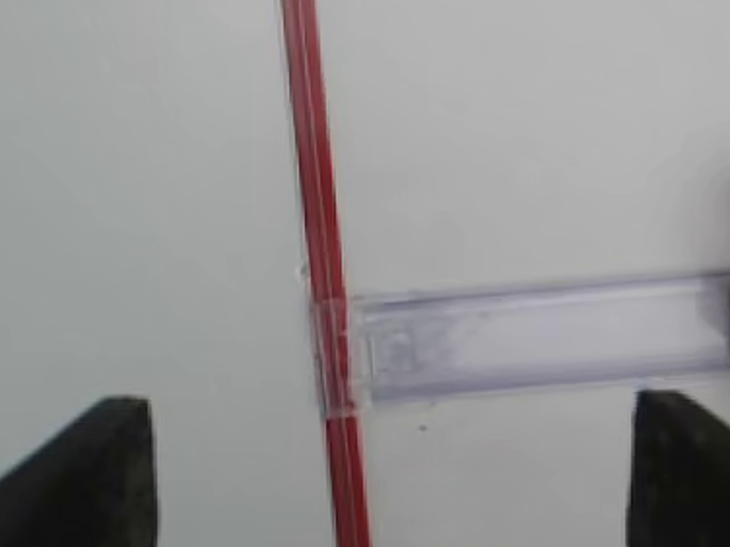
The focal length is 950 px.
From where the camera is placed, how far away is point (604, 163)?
0.956 feet

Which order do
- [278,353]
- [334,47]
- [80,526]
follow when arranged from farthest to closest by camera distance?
[278,353]
[334,47]
[80,526]

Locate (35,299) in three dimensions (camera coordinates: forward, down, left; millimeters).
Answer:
(308, 8, 105)

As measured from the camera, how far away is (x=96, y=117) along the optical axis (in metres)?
0.295

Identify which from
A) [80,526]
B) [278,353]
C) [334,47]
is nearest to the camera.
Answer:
[80,526]

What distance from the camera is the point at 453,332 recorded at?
12.00 inches

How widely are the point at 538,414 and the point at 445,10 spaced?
0.432ft

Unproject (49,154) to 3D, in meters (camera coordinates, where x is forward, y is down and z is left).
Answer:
(0.298, -0.037, 0.098)

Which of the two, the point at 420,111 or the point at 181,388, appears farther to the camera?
the point at 181,388

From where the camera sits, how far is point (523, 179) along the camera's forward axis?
29.3cm

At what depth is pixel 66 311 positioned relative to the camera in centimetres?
30.8

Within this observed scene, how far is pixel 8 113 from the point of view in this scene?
11.63 inches

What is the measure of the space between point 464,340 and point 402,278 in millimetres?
29

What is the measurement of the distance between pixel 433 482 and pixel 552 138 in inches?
4.67

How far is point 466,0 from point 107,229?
132 millimetres

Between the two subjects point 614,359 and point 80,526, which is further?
point 614,359

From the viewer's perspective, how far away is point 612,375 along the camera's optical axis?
0.306m

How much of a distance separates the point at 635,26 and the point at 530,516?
16.1 cm

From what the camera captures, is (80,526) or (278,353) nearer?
(80,526)

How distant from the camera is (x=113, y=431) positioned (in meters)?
0.109

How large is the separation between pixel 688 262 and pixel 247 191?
5.51 inches

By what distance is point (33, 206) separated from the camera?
30.1cm

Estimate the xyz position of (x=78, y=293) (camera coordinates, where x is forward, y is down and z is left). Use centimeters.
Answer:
(30.7, 0.6, 9.1)
